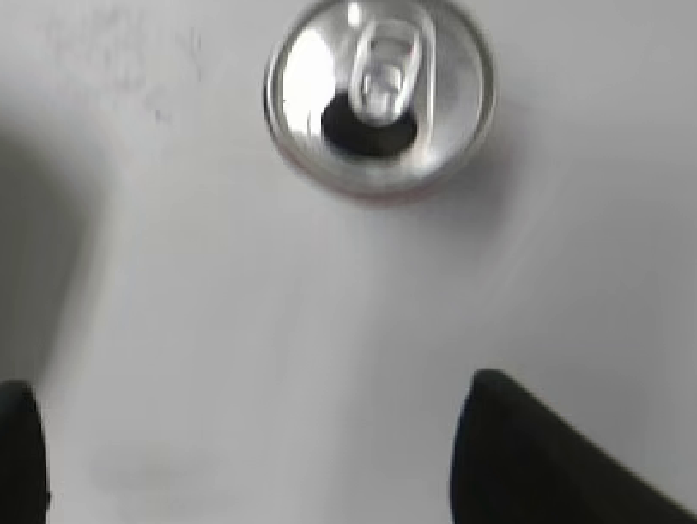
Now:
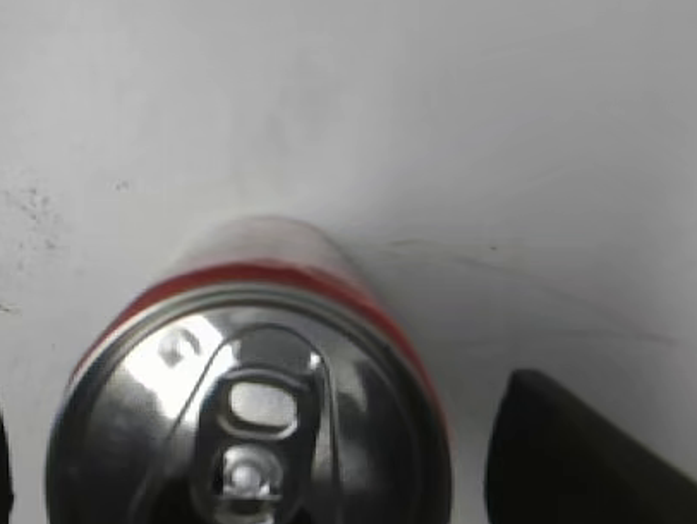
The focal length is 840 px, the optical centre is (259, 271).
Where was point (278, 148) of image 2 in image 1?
hidden
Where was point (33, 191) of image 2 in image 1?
[191, 33]
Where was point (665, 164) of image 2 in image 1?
[658, 33]
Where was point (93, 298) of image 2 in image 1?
[228, 113]
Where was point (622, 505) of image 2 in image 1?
on the gripper
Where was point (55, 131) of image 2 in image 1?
out of view
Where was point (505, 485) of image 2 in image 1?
on the gripper
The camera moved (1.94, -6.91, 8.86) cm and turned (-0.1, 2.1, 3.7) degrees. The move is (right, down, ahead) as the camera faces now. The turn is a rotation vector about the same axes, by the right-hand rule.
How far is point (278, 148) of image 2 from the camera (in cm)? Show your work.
Match in image 1: hidden, so can't triangulate
Depth by eye ≈ 23.7 cm
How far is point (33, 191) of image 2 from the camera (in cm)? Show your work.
Match in image 1: (191, 33)
Lens distortion: small
Without the rotation = (191, 33) rotated by (0.1, -2.1, -3.7) degrees = (145, 36)
Shift in y = 36 − 191 = -155 px
Pixels from centre = 36 − 271 = -235 px
Depth = (focal length × move down − pixels from centre × move ahead) / shift = (840 × (-6.91) − (-235) × 8.86) / (-155) = (-5804.4 − (-2082.1)) / (-155) = -3722.3 / (-155) = 24.0 cm
